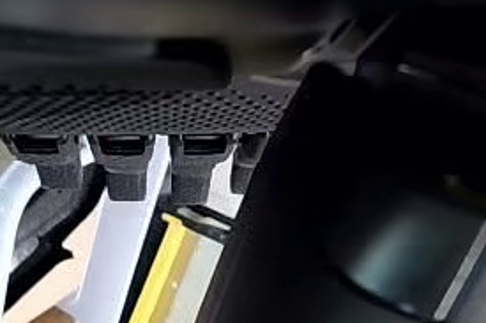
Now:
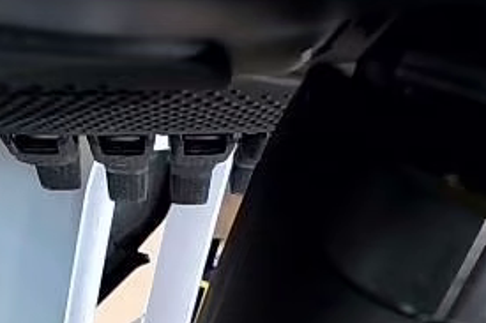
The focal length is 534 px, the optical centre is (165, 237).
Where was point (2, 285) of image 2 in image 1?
out of view
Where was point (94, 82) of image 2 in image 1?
on the gripper
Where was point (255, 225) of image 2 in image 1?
on the gripper
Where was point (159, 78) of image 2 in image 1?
on the gripper
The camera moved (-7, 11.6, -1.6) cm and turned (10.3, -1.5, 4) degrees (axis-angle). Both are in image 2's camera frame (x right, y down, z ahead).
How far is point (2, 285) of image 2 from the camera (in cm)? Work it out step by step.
Same point in image 1: out of view, so can't triangulate
Depth by eye ≈ 56.7 cm
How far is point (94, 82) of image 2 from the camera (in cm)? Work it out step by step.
Same point in image 1: it moves with the camera, so can't triangulate
Depth by eye ≈ 7.4 cm
